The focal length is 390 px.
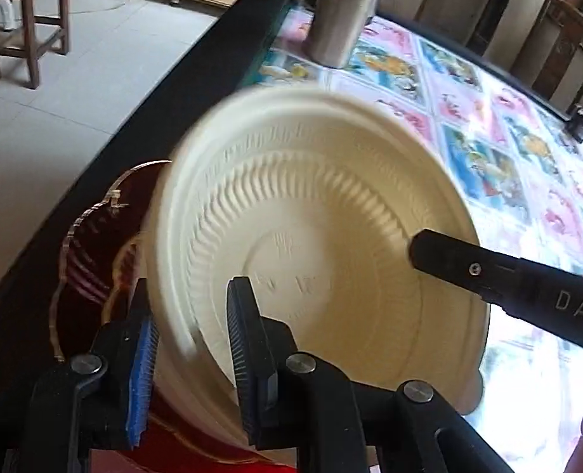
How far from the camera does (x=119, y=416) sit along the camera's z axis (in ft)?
0.218

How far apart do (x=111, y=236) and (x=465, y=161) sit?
389 mm

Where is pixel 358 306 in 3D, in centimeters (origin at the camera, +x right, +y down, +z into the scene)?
(3.1, 3.1, 17.3)

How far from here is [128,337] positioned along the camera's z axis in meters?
0.086

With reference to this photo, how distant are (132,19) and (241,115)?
2.000m

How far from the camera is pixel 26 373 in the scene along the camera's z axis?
158 millimetres

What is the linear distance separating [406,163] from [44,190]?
1129 mm

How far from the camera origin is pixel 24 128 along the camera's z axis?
107.7cm

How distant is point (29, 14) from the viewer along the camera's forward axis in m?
0.977

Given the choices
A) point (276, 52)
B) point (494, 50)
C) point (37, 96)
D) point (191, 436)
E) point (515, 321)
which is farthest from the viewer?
point (494, 50)

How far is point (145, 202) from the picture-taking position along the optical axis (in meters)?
0.202

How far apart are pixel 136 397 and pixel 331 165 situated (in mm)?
131

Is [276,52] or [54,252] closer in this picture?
[54,252]

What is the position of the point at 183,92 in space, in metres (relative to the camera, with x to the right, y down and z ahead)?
(-0.093, -0.128, 0.321)

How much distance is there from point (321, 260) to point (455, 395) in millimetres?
83

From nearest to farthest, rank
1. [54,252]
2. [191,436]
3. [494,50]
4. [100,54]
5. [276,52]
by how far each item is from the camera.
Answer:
1. [191,436]
2. [54,252]
3. [276,52]
4. [100,54]
5. [494,50]

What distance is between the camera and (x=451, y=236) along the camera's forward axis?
155mm

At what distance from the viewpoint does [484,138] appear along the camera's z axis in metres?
0.476

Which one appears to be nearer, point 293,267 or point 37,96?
point 293,267

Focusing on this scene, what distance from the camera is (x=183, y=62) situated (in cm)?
35.2

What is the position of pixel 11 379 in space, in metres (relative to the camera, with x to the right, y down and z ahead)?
(-0.135, 0.079, 0.153)
